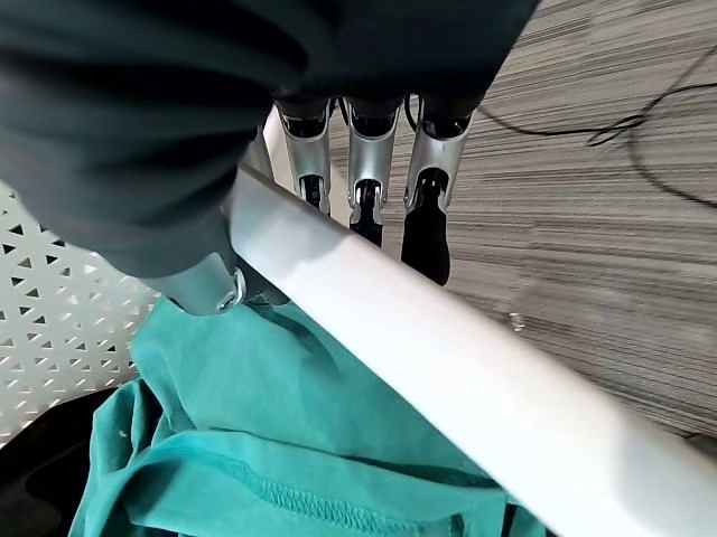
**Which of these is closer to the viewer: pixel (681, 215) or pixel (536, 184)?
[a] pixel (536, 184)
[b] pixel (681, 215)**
[b]

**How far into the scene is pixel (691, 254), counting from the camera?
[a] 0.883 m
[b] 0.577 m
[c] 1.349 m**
[b]

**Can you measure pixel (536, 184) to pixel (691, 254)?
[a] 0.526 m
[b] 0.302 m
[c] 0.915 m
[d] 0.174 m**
[b]

